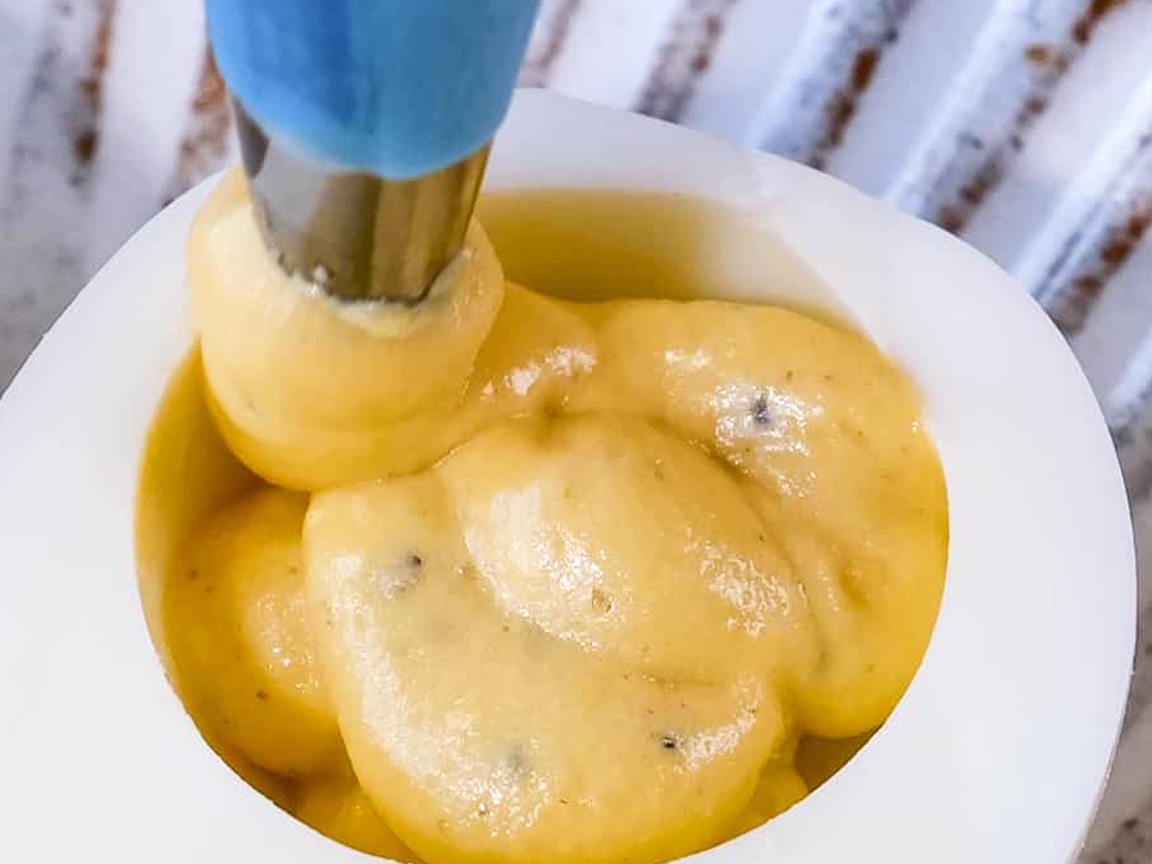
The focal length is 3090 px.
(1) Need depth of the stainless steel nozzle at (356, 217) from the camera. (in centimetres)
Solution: It's about 10.6 cm away.
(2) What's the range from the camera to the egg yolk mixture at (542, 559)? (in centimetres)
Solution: 12.0 cm, roughly.
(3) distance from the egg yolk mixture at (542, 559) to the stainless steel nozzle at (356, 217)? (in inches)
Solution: I get 0.8 in.
